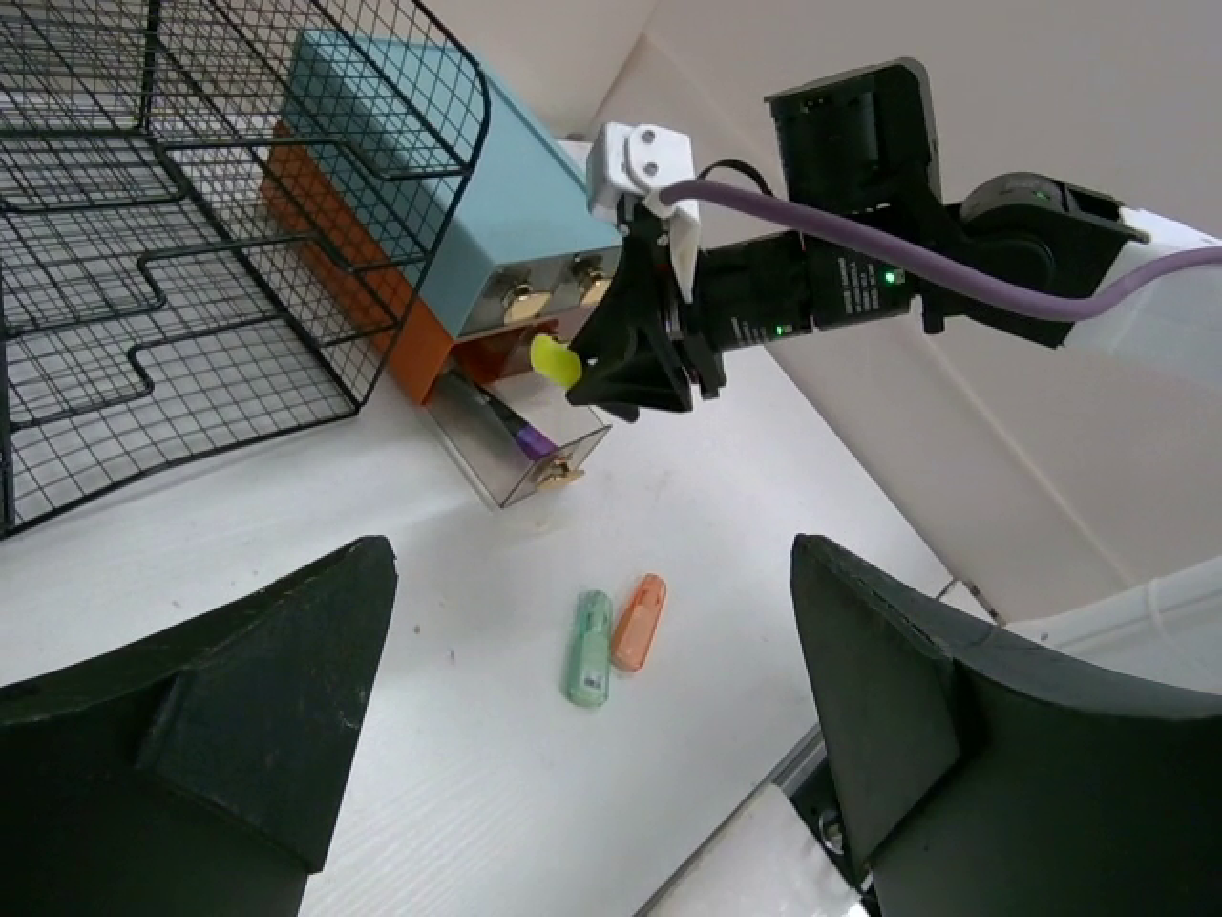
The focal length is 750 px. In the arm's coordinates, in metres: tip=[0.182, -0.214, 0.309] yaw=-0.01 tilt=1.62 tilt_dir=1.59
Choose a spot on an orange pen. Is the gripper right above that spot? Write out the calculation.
Orange pen: pixel (638, 621)
Going straight down, the gripper lands at: (284, 886)
Error right in the image ≈ 0.190 m
Error up in the image ≈ 0.190 m
Image right, in the arm's axes = (cos(yaw), sin(yaw)) = (cos(-0.01), sin(-0.01)) = (1.000, -0.010)
Image up, in the arm's axes = (-sin(yaw), cos(yaw)) = (0.010, 1.000)
Move = error right · image right + error up · image up = 0.190 · (1.000, -0.010) + 0.190 · (0.010, 1.000) = (0.192, 0.188) m
Target = tip + move = (0.182, -0.214) + (0.192, 0.188) = (0.374, -0.026) m
Distance to move = √(0.192² + 0.188²) = 0.269 m
Lined up (within 0.02 m)? 0.269 ≥ 0.02, so no
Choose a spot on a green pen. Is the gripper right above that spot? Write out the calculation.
Green pen: pixel (592, 648)
Going straight down, the gripper lands at: (284, 886)
Error right in the image ≈ 0.153 m
Error up in the image ≈ 0.159 m
Image right, in the arm's axes = (cos(yaw), sin(yaw)) = (cos(-0.01), sin(-0.01)) = (1.000, -0.010)
Image up, in the arm's axes = (-sin(yaw), cos(yaw)) = (0.010, 1.000)
Move = error right · image right + error up · image up = 0.153 · (1.000, -0.010) + 0.159 · (0.010, 1.000) = (0.155, 0.157) m
Target = tip + move = (0.182, -0.214) + (0.155, 0.157) = (0.337, -0.057) m
Distance to move = √(0.155² + 0.157²) = 0.221 m
Lined up (within 0.02 m)? 0.221 ≥ 0.02, so no
